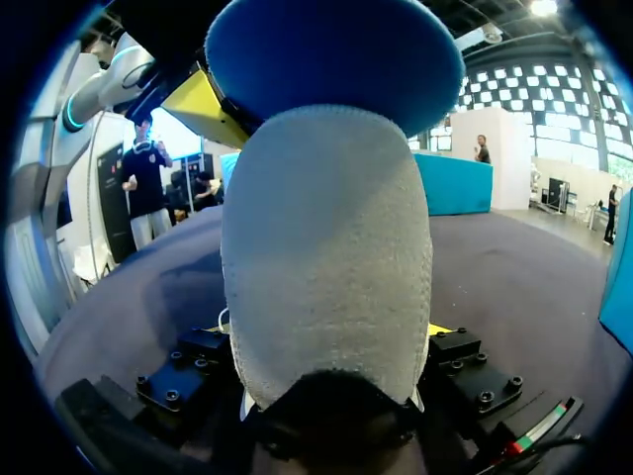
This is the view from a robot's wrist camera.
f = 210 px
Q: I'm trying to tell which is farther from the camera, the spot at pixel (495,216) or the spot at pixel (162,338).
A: The spot at pixel (495,216)
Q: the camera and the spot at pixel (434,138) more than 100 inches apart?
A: Yes
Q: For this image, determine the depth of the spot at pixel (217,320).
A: 5.9 inches
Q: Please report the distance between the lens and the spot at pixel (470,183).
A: 16.8 inches
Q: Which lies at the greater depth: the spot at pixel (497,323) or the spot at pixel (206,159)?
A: The spot at pixel (206,159)
